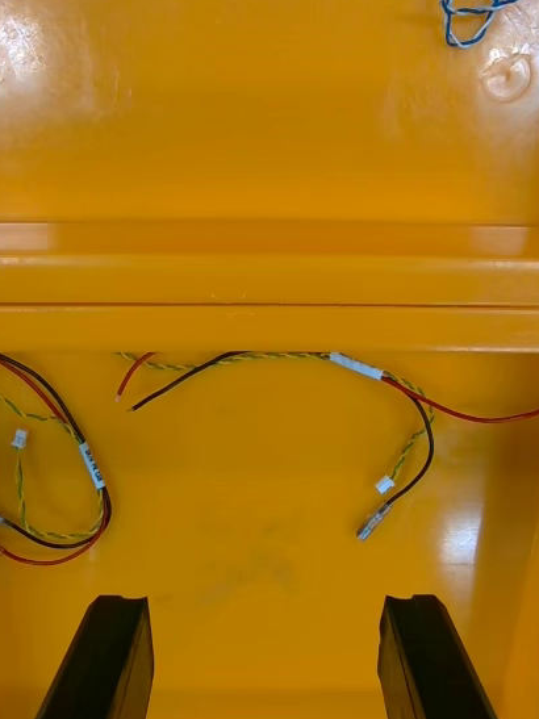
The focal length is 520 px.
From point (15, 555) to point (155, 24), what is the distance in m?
0.255

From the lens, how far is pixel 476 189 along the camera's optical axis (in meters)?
0.211

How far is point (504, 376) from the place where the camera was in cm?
24.0

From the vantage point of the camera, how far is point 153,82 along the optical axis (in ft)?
0.643

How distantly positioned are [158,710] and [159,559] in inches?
4.41

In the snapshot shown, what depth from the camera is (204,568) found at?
271 millimetres

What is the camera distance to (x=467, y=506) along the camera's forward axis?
10.34 inches

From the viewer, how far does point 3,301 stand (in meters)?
0.160

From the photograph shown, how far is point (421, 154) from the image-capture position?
20.7 cm

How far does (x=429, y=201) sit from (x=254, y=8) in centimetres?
9.9

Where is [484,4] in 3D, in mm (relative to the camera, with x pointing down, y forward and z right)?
(-131, 190, 79)

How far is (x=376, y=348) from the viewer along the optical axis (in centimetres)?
16.5

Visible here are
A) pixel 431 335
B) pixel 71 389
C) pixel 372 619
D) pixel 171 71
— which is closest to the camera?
pixel 431 335

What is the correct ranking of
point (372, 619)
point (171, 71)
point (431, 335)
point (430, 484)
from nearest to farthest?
1. point (431, 335)
2. point (171, 71)
3. point (430, 484)
4. point (372, 619)

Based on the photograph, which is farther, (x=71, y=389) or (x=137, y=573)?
(x=137, y=573)

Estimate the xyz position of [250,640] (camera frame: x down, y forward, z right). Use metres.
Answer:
(0.158, 0.288, -0.011)

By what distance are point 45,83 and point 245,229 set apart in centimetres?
9.4

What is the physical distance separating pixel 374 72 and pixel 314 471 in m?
0.174

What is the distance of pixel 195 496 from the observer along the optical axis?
0.843ft

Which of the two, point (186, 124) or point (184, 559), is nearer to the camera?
point (186, 124)

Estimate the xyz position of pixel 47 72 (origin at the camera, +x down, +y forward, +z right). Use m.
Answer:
(-0.109, 0.194, -0.084)

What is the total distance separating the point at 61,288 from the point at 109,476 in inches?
4.85

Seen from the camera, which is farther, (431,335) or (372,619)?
(372,619)
